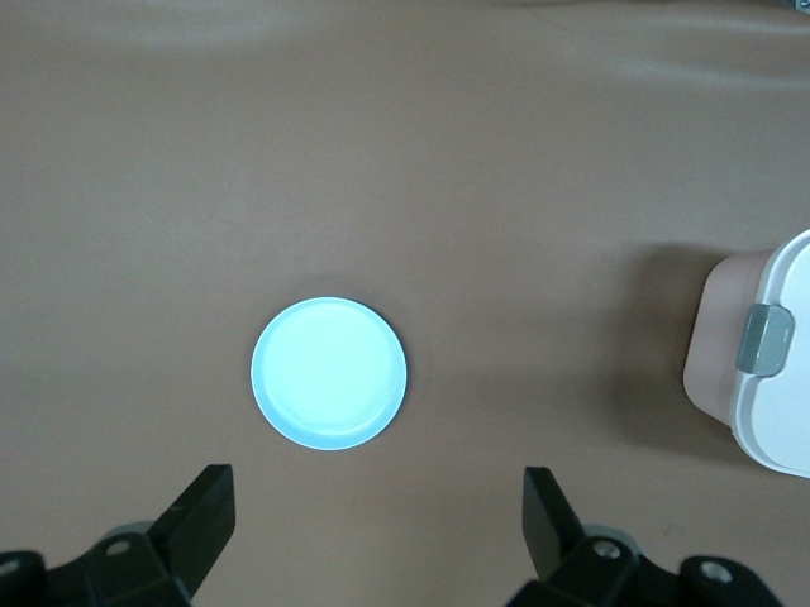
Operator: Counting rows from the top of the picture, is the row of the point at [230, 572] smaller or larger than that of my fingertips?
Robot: larger
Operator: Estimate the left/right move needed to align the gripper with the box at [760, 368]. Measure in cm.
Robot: right: 33.2cm
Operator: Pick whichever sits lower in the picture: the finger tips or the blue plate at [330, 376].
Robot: the finger tips
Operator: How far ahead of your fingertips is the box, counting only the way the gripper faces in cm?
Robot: approximately 28.2cm
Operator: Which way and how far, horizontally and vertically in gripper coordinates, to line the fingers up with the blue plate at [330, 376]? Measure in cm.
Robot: left: 8.6cm / down: 5.9cm
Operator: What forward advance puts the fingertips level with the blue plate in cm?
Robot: approximately 43.4cm
